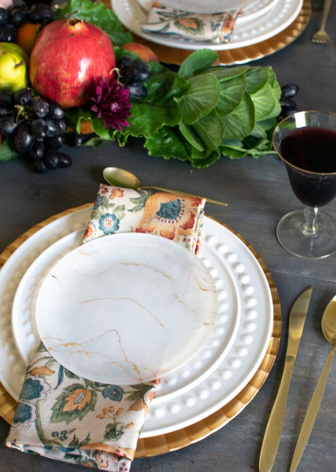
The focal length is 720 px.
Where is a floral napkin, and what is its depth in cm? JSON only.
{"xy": [79, 399], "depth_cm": 66.1}
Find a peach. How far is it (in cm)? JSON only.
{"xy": [141, 51], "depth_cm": 98.3}
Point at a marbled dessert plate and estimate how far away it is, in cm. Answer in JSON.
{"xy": [126, 308], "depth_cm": 72.5}
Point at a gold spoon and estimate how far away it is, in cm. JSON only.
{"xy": [135, 183], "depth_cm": 89.0}
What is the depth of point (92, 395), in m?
0.66
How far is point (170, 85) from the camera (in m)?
0.93
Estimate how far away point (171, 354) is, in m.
0.68
